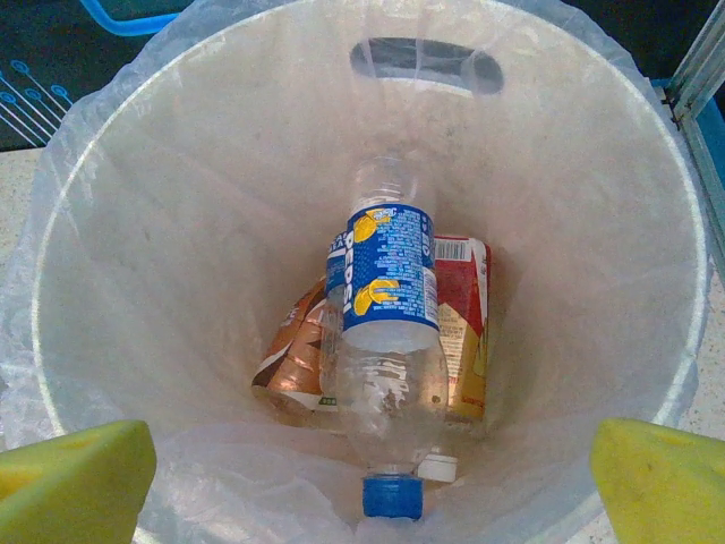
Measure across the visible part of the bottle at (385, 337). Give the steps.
Real size: about 5.6 cm
Opposite edges: (341, 337), (438, 337)
Apparent size = 438 - 341 = 97 px
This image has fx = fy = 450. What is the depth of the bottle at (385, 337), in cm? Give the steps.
Depth = focal length * real size / apparent size = 450 * 5.6 / 97 = 26.0 cm
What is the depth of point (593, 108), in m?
0.195
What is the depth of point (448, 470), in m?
0.308
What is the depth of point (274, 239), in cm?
35.1
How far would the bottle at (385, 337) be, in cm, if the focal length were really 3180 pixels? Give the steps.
Depth = focal length * real size / apparent size = 3180 * 5.6 / 97 = 183.6 cm
